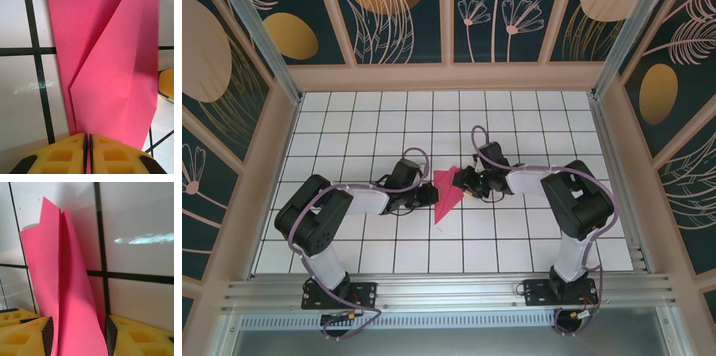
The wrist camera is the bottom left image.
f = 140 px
Of the surface at (69, 215) and the surface at (28, 276), is the latter farther from the camera? (Y/N)
Answer:
Y
What's the depth to the paper plane at pixel (69, 291)? A rough figure will do.
Answer:
Around 0.11 m
What's the distance to the surface at (102, 334) from the camera position? A rough figure will do.
Answer:
Around 0.10 m
